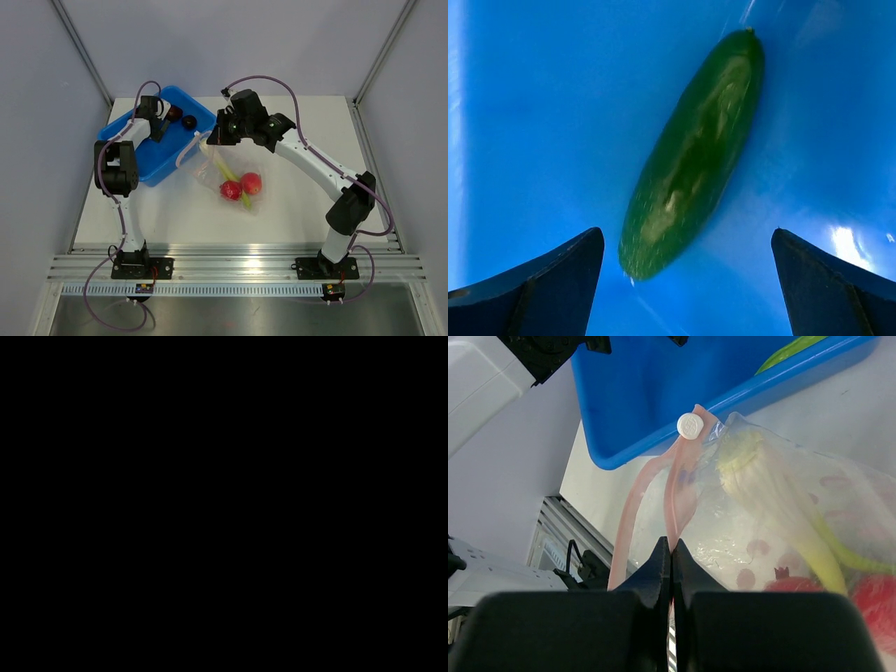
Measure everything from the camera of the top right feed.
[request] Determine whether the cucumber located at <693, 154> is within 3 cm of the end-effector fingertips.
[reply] no
